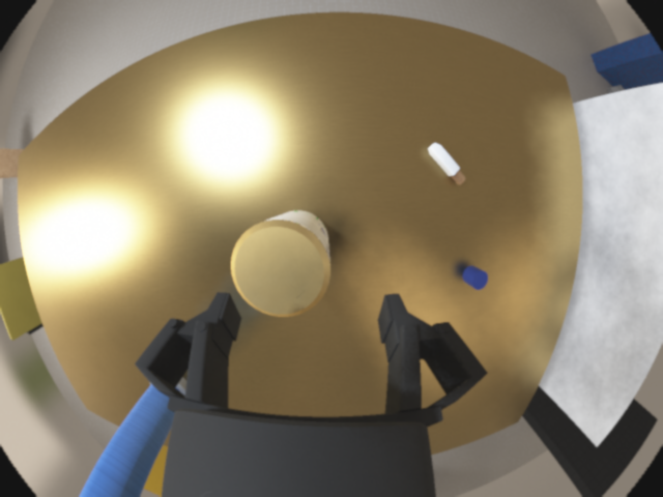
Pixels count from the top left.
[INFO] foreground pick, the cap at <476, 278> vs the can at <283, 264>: The can.
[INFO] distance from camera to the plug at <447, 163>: 9.4 inches.
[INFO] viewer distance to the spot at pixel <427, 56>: 8.7 inches.
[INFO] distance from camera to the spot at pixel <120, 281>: 10.6 inches.
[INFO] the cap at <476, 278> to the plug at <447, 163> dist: 5.6 inches.
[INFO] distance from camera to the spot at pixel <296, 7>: 31.8 inches.
